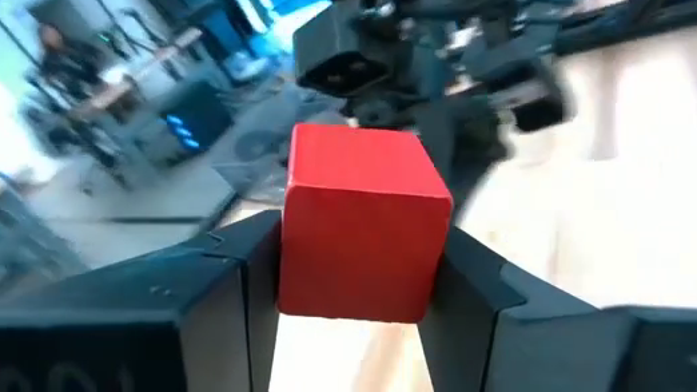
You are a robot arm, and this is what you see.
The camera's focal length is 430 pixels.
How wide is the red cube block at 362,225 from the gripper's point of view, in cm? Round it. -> 3 cm
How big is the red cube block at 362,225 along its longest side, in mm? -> 44 mm
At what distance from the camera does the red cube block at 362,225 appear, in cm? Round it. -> 8 cm
